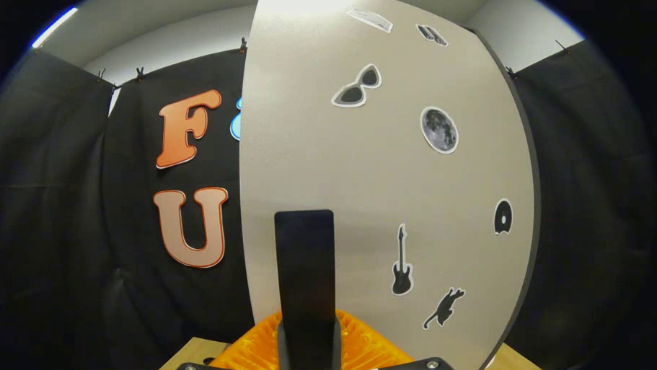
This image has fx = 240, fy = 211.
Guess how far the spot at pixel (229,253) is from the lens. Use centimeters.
73.6
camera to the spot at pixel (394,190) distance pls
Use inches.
7.3
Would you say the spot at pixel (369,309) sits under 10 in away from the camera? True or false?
True
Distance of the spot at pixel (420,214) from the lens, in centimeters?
18.7
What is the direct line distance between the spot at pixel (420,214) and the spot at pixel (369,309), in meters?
0.103
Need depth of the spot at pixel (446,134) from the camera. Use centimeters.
19.9
